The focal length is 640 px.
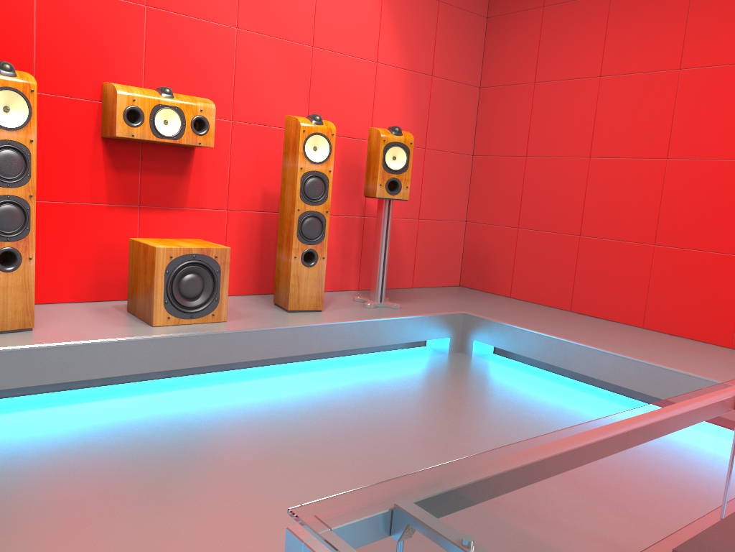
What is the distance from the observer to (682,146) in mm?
3600

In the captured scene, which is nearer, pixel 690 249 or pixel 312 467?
pixel 312 467

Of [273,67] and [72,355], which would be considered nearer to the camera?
[72,355]

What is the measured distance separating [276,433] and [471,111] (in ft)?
10.4

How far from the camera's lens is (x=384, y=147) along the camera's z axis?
361cm

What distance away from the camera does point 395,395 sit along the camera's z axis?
9.70ft

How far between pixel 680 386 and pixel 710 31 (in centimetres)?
199

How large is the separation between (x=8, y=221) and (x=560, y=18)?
3510 mm

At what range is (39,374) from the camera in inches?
94.7

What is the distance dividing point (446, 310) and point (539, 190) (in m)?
1.18

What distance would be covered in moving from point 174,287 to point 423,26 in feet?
8.52

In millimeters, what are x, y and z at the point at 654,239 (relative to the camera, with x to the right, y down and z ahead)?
(1687, -213, 3736)

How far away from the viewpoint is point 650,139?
374 centimetres

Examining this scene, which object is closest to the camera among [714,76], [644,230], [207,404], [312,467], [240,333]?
[312,467]

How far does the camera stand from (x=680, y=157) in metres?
3.61

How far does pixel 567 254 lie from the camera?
420cm

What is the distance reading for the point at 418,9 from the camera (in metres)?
4.27

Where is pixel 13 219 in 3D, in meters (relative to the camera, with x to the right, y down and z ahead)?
(-1.38, -0.22, 2.48)

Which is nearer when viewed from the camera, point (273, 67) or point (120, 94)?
point (120, 94)

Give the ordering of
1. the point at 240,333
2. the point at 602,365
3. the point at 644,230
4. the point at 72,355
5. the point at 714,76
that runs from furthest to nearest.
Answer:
1. the point at 644,230
2. the point at 714,76
3. the point at 602,365
4. the point at 240,333
5. the point at 72,355

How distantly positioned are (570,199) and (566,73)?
0.82 m

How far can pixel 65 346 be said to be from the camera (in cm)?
245

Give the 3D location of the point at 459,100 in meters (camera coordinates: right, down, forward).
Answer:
(0.67, -1.28, 4.64)
